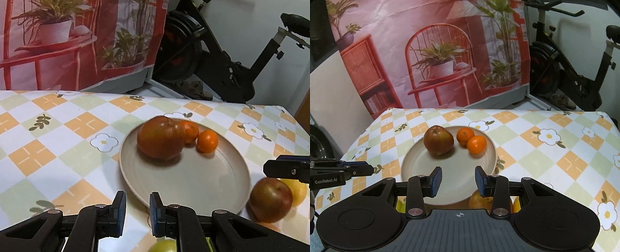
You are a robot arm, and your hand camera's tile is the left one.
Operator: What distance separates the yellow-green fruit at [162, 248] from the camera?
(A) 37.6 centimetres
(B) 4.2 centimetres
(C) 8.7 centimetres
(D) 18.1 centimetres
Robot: D
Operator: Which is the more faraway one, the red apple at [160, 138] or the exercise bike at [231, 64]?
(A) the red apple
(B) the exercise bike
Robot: B
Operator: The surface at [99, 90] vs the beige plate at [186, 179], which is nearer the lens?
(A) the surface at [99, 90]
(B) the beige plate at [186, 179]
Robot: B
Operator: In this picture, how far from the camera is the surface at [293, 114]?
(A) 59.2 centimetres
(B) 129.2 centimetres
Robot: B
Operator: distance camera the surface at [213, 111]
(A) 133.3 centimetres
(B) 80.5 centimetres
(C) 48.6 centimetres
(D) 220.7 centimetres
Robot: C
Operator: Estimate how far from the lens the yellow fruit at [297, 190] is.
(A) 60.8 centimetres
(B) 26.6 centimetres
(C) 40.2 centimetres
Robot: B
